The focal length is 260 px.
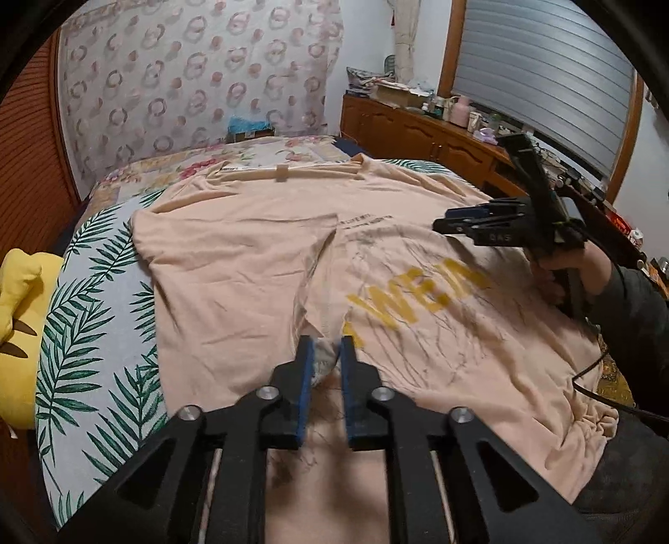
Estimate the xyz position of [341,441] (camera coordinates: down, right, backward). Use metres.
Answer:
(0.088, 0.007, -0.121)

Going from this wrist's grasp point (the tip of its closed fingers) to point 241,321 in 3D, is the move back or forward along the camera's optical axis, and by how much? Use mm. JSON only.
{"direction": "forward", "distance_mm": 32}

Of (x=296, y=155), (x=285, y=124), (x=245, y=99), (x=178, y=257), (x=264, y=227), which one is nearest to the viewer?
(x=178, y=257)

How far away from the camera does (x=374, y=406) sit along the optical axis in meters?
0.07

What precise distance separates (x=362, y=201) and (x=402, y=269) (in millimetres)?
120

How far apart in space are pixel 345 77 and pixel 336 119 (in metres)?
0.42

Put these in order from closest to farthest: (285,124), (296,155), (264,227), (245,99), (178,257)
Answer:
1. (178,257)
2. (264,227)
3. (296,155)
4. (245,99)
5. (285,124)

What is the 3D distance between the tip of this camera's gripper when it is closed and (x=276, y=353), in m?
0.04

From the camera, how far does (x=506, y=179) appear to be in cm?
102.8

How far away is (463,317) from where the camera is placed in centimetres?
18.5

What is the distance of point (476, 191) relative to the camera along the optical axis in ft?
1.28

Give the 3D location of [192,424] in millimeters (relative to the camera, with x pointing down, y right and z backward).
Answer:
(43, -41, -61)

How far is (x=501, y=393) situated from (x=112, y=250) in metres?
0.38

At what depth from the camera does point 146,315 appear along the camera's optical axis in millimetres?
161

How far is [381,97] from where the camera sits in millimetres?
1547

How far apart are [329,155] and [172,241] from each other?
3.788 feet

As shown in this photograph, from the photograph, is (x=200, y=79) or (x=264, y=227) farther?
(x=200, y=79)

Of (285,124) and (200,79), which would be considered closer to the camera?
(200,79)

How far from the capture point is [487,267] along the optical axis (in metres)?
0.24

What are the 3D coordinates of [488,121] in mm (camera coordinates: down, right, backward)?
(-1011, 1032, -1182)

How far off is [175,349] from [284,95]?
2151 mm

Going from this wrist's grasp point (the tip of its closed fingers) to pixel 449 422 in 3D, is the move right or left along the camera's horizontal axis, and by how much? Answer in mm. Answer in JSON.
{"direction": "right", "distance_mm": 37}

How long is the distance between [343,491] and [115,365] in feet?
0.55

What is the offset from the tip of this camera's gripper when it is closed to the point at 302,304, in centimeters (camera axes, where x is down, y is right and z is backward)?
(-1.7, -1.7, -4.9)

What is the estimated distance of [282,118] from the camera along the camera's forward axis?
178.3cm

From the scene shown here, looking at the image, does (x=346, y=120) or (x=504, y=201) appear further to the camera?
(x=346, y=120)

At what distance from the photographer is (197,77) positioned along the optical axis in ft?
4.09
